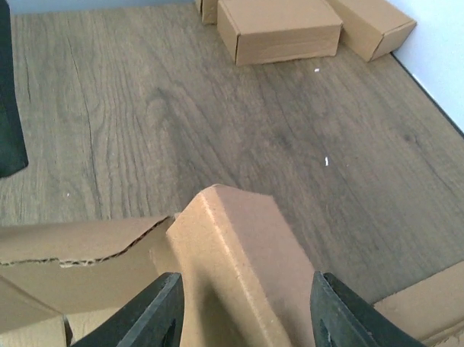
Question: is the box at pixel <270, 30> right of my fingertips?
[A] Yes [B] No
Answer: A

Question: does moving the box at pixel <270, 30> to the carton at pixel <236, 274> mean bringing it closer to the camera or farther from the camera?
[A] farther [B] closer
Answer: B

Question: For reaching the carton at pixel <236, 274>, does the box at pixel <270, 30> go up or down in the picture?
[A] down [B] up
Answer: A

